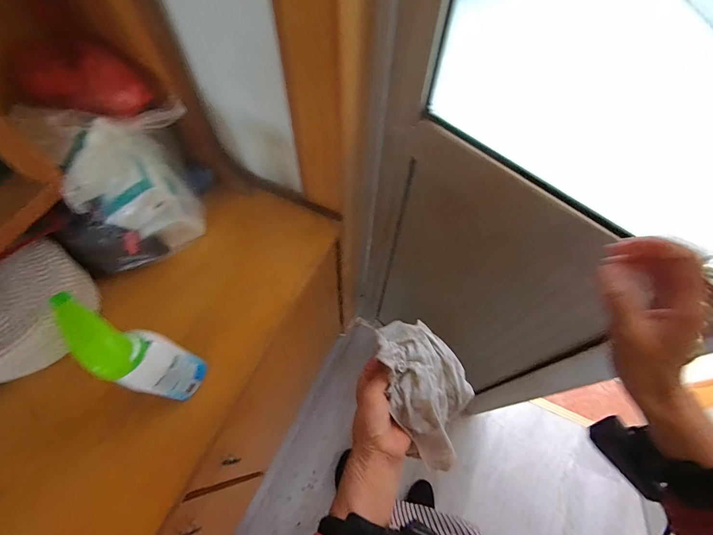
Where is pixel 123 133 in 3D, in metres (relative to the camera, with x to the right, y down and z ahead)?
(-0.302, -0.173, 0.454)

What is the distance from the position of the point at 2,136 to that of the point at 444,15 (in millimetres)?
497

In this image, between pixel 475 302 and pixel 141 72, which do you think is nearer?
pixel 141 72

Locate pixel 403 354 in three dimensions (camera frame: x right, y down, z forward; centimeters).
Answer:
(5.1, 9.4, 37.9)

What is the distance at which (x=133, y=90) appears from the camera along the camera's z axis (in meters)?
0.47

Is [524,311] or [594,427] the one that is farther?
[524,311]

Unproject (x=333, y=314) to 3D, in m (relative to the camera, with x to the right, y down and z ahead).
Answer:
(-0.083, 0.174, 1.291)

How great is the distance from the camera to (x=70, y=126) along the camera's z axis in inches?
16.54

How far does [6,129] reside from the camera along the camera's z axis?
0.38 m

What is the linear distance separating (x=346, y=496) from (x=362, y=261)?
0.71 m

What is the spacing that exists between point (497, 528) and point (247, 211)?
1200 mm

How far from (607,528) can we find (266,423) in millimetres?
1098

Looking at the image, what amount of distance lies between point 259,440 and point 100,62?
102.0 cm

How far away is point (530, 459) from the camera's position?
1.17m

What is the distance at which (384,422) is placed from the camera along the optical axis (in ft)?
1.18

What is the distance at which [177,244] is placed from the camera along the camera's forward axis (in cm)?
57.9

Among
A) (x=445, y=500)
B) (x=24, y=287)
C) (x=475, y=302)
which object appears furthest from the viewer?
(x=445, y=500)

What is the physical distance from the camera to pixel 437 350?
0.40 meters

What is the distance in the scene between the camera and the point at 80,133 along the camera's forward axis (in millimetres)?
424

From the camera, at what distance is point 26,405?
1.709ft

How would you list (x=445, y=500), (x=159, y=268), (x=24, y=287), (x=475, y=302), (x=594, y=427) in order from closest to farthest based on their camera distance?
(x=594, y=427)
(x=24, y=287)
(x=159, y=268)
(x=475, y=302)
(x=445, y=500)

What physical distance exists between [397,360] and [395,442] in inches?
3.18

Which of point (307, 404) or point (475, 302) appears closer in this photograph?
point (475, 302)
